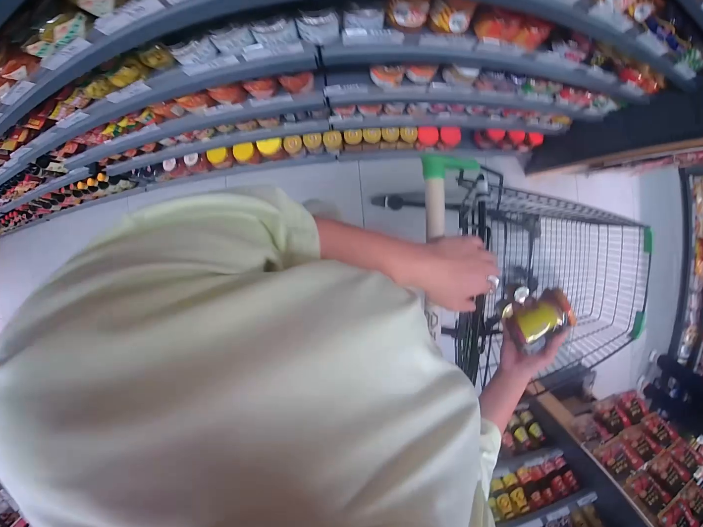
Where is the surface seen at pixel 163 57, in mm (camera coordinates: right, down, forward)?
(-318, -357, 363)

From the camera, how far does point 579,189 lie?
4.101ft

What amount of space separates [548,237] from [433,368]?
899mm

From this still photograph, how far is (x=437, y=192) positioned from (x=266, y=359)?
0.333 meters

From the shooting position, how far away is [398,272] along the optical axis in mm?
345

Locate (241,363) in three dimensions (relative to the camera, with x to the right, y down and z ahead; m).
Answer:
(-0.044, 0.040, 0.113)

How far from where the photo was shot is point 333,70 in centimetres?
61.1

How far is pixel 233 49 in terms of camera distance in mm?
377

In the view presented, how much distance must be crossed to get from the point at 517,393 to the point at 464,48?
1.917ft

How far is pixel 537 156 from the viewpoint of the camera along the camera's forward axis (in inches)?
46.19

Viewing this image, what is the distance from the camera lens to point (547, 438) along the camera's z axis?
0.976 m

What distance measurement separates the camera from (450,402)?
0.219 metres

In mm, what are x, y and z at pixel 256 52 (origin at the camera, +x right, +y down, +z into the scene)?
(-149, -346, 394)

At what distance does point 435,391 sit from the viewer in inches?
8.43

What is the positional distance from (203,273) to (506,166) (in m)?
1.453

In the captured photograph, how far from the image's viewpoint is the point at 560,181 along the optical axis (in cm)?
123.3

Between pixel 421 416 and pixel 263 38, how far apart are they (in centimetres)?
52.7
